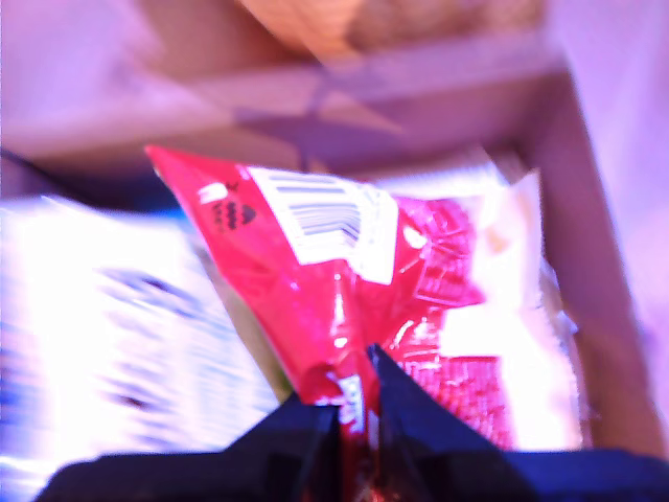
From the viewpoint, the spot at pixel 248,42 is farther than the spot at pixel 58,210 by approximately 3 inches.
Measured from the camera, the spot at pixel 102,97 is 9 inches away.
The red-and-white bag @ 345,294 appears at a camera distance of 4 inches.
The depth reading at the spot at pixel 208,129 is 7 inches.
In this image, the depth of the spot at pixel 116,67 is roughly 9 inches.
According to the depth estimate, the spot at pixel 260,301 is 4 inches from the camera.
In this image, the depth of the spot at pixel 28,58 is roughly 10 inches.
